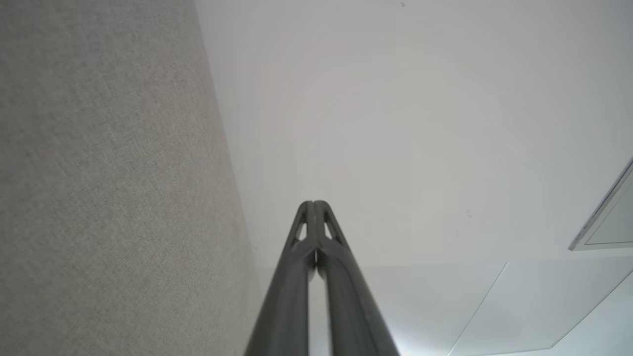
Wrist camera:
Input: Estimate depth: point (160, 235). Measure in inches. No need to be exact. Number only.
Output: 8
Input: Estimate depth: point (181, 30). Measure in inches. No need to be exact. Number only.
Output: 9
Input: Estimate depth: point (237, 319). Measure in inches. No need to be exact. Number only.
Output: 15
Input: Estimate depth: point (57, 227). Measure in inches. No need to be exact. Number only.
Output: 5
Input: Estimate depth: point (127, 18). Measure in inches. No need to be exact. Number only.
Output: 7
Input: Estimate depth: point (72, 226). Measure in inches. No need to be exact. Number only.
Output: 5
